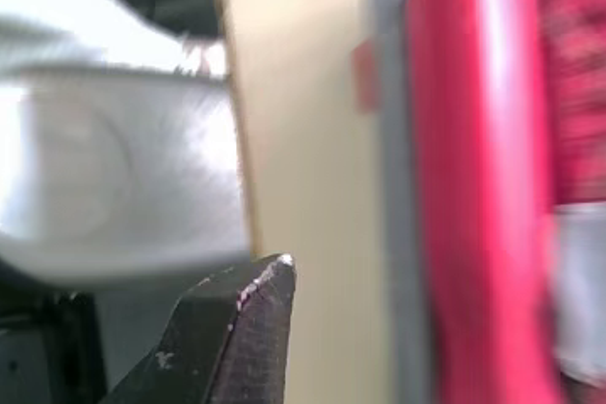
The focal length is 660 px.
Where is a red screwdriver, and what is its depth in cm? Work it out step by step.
Position in the image: (483, 188)
Endpoints: (430, 286), (550, 279)
Apparent size = sqrt((550 - 430)**2 + (286 - 279)**2) = 120 px
Actual size ~ 2.3 cm
Distance from the camera = focal length * actual size / apparent size = 660 * 2.3 / 120 = 12.6 cm
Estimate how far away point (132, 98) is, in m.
0.277
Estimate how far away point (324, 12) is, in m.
0.158
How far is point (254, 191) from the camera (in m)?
0.164
